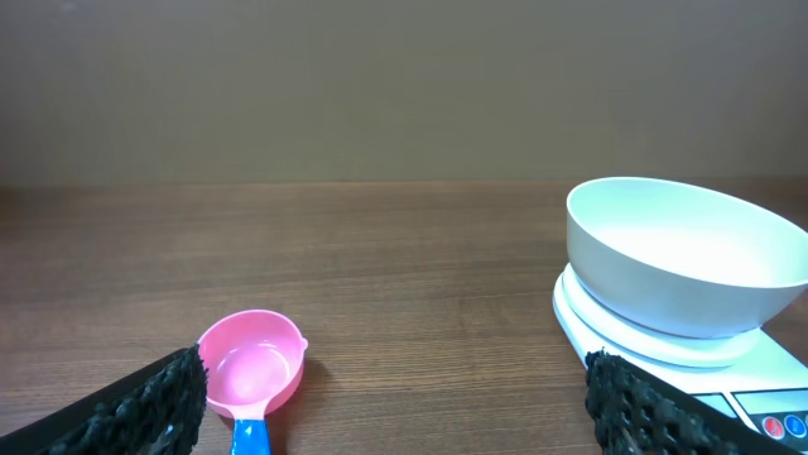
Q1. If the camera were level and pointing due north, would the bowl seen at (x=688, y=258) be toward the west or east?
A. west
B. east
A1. B

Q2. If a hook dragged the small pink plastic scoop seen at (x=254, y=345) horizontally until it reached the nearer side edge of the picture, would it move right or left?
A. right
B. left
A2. B

